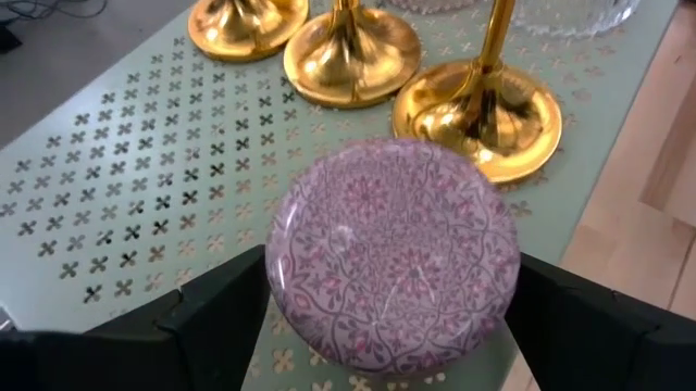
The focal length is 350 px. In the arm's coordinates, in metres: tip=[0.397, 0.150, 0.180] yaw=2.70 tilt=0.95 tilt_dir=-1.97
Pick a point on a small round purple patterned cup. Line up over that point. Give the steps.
Small round purple patterned cup: pixel (393, 250)
Spot straight below the gripper: (383, 259)
Offset right in the picture ≈ 0.002 m
Offset up in the picture ≈ -0.013 m, after correcting for the viewing angle (in raw pixels, the point is above the landing spot)
Picture right, in the arm's axes = (cos(yaw), sin(yaw)) = (cos(2.70), sin(2.70)) = (-0.904, 0.427)
Picture up, in the arm's axes = (-sin(yaw), cos(yaw)) = (-0.427, -0.904)
Move = offset right × picture right + offset up × picture up = 0.002 × (-0.904, 0.427) + (-0.013) × (-0.427, -0.904) = (0.004, 0.013) m
Goal = tip + move = (0.397, 0.150) + (0.004, 0.013) = (0.401, 0.163) m
Length of the move = √(0.004² + 0.013²) = 0.014 m
Lined up already (within 0.02 m)? 0.014 < 0.02, so yes
